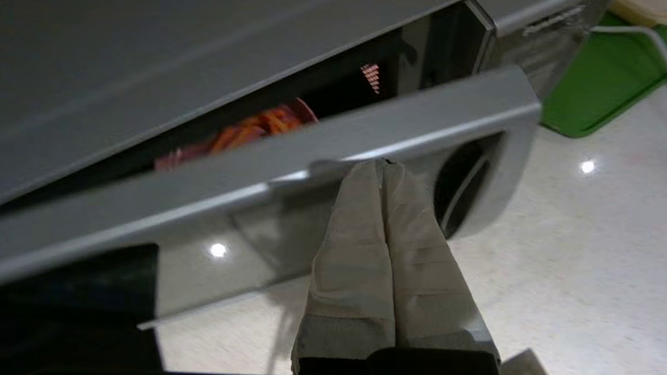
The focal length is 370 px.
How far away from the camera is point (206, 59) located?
0.690 ft

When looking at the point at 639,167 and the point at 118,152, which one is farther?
the point at 639,167

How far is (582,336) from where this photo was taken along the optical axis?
0.396 meters

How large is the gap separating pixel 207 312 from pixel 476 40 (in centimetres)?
41.2

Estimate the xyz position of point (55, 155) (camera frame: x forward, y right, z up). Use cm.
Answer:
(20.1, -15.1, 1.7)

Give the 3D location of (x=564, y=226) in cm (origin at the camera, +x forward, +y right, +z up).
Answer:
(43.4, 28.1, -4.8)

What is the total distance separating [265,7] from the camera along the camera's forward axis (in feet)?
0.715

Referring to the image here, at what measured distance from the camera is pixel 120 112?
8.07 inches

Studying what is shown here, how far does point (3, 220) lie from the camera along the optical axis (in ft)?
0.641

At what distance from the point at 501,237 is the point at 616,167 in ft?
0.597

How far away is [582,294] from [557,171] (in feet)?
0.495

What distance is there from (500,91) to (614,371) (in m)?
0.388

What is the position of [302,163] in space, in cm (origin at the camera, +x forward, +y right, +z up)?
(17.4, -1.5, 1.1)

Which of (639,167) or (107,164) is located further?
(639,167)

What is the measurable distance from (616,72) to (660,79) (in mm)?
52

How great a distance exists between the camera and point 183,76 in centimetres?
20.9

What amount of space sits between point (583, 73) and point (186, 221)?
53.3 centimetres

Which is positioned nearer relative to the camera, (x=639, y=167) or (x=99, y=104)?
(x=99, y=104)

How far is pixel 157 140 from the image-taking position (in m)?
0.206

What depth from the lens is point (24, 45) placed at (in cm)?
24.1

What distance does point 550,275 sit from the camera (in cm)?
41.6
